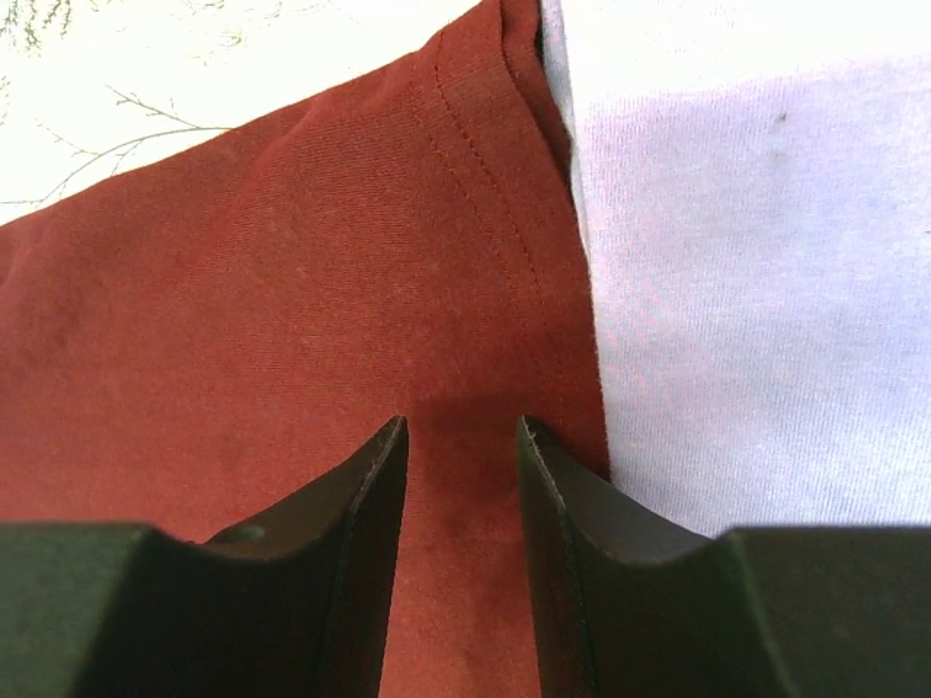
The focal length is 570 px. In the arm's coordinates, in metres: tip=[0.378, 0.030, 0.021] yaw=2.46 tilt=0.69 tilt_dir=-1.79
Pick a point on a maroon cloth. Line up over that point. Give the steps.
Maroon cloth: at (364, 258)
Going straight down, the gripper lands at: (466, 423)
Error right in the picture ≈ -0.027 m
Error up in the picture ≈ 0.043 m
Picture right, in the arm's axes = (cos(yaw), sin(yaw)) = (cos(2.46), sin(2.46)) = (-0.777, 0.630)
Picture up, in the arm's axes = (-sin(yaw), cos(yaw)) = (-0.630, -0.777)
Move = error right · picture right + error up · picture up = -0.027 · (-0.777, 0.630) + 0.043 · (-0.630, -0.777) = (-0.006, -0.050) m
Target = tip + move = (0.378, 0.030) + (-0.006, -0.050) = (0.372, -0.020) m
Length of the move = √((-0.006)² + (-0.050)²) = 0.050 m
Lined up to begin with (within 0.02 m)? 0.050 ≥ 0.02, so no
